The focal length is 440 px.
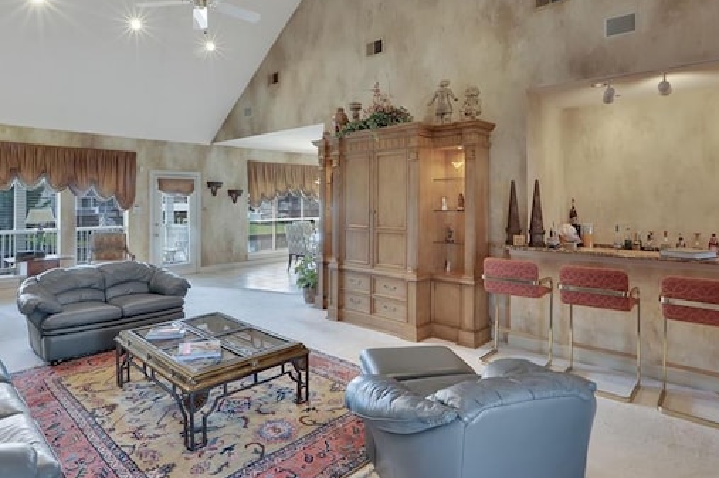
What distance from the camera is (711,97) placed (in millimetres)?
4772

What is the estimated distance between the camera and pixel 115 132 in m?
7.41

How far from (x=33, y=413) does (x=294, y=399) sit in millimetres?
1882

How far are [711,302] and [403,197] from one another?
277 centimetres

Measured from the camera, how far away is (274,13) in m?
6.68

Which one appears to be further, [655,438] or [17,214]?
[17,214]

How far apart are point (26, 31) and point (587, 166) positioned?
23.6ft

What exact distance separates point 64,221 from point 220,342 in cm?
575

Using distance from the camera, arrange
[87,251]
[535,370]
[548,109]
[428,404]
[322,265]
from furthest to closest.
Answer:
[87,251]
[322,265]
[548,109]
[535,370]
[428,404]

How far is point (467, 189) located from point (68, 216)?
6700 mm

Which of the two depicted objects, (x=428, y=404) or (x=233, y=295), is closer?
(x=428, y=404)

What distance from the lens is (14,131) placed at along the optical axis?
255 inches

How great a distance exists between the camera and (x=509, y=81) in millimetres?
4715

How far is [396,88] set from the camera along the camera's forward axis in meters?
5.63

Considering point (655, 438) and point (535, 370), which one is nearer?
point (535, 370)

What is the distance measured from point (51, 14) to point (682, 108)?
7.43m

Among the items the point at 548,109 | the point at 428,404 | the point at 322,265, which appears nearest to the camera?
the point at 428,404

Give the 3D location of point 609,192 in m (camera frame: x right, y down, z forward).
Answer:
(2.95, -0.57, 5.41)

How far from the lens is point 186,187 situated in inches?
343

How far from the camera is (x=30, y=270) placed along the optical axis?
6.44 meters

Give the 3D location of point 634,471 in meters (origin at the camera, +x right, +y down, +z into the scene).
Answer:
(1.58, 1.33, 2.74)

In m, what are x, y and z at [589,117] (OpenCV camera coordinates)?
(2.75, -1.48, 5.41)

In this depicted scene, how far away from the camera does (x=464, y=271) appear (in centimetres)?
508
